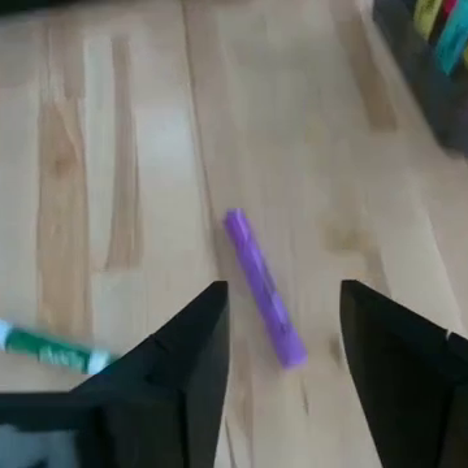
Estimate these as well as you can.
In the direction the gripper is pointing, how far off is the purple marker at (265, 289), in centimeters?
17.7cm
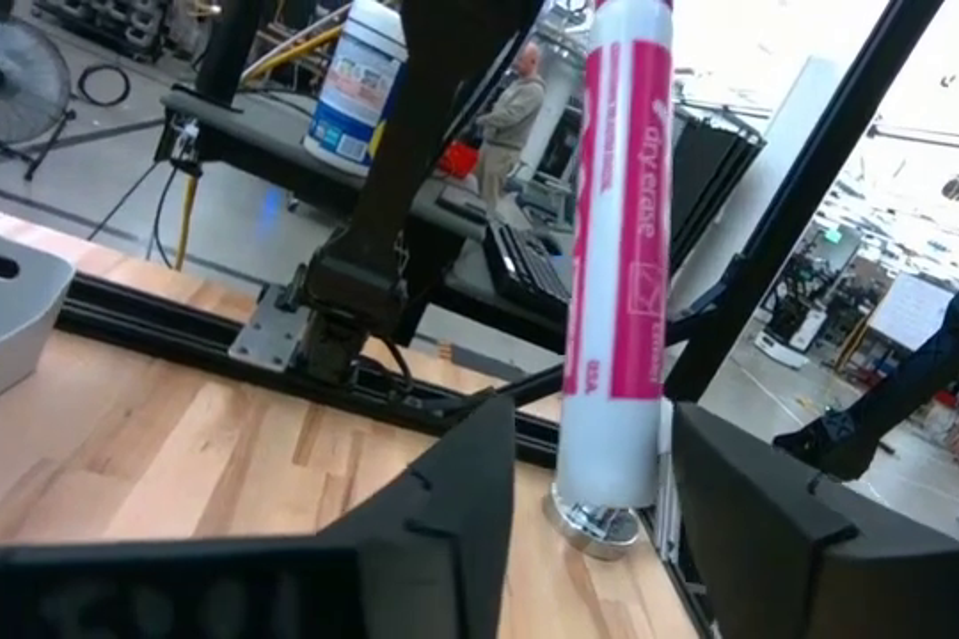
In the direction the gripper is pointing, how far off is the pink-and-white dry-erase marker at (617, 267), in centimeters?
1.0cm
